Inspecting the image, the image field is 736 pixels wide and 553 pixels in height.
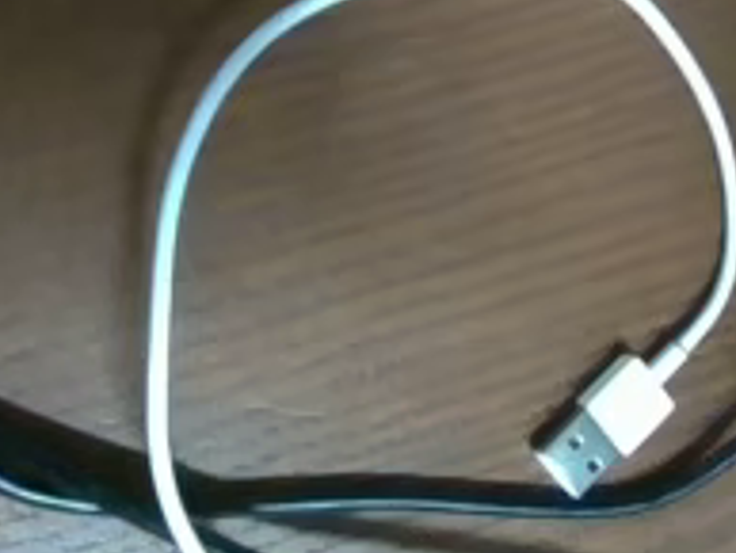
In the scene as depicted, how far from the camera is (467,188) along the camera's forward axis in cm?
22.1

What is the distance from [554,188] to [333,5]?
50 millimetres

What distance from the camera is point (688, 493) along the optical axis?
23.3 cm

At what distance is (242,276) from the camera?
210mm

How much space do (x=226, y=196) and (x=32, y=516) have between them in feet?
0.20

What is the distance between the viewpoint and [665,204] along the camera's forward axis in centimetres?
23.2

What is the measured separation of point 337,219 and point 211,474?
0.05m

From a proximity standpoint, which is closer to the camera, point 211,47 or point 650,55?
point 211,47

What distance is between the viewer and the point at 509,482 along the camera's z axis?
8.75 inches

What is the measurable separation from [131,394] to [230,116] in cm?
4.8

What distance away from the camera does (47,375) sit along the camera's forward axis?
201 mm

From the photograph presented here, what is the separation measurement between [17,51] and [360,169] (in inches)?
2.25

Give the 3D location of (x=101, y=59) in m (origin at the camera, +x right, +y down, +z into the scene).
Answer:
(-0.041, -0.034, 0.204)

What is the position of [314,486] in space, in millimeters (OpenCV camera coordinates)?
(-9, 36, 212)

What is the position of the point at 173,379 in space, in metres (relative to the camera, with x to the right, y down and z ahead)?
(-0.031, 0.017, 0.206)

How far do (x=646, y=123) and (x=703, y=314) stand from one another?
37mm

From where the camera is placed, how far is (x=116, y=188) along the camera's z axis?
0.670 ft

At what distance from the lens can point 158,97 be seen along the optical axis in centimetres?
20.7

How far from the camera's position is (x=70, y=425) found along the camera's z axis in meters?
0.20
